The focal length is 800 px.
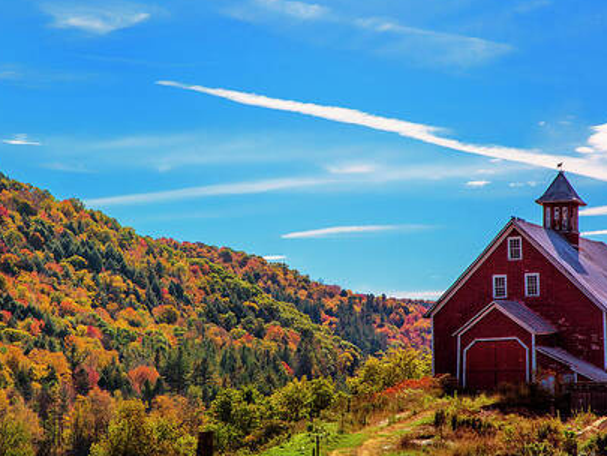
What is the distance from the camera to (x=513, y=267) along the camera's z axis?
5098 centimetres

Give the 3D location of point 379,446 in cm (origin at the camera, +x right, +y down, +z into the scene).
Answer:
(339, 967, 3512)

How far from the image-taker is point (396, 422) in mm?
39679

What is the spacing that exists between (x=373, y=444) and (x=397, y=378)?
2424cm

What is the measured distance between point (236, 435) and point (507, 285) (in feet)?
72.6

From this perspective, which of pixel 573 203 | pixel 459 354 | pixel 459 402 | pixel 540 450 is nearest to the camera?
pixel 540 450

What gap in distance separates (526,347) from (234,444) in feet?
60.1

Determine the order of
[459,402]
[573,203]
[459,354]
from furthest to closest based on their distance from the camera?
[573,203] > [459,354] > [459,402]

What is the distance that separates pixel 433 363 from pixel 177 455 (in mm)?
21253

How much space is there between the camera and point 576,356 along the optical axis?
4786 centimetres

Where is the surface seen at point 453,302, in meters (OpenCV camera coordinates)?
(9.91, 4.91, 52.62)

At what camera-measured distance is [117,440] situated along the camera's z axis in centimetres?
4747

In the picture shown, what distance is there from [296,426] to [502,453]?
14.7 metres

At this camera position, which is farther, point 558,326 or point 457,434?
point 558,326

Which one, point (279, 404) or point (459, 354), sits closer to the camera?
point (459, 354)

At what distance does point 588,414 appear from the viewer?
3684 centimetres

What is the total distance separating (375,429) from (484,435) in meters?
6.11

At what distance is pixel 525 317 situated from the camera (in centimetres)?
4721

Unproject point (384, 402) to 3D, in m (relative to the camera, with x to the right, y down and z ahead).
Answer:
(4.48, 9.66, 43.87)

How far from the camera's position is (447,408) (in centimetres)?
3820

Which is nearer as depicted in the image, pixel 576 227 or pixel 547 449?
pixel 547 449

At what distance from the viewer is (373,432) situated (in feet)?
125

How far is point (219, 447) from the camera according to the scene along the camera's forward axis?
49.5 metres
